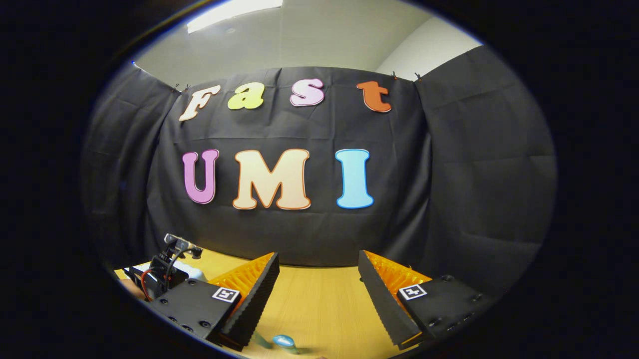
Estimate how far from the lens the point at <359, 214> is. Around 0.718 meters.
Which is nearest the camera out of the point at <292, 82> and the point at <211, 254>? The point at <211, 254>.
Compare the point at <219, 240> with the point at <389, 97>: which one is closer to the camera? The point at <219, 240>.
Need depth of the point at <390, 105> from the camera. Around 0.784 meters.
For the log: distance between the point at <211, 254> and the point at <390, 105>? Around 1.424 meters.
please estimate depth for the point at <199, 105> Around 0.716 meters.
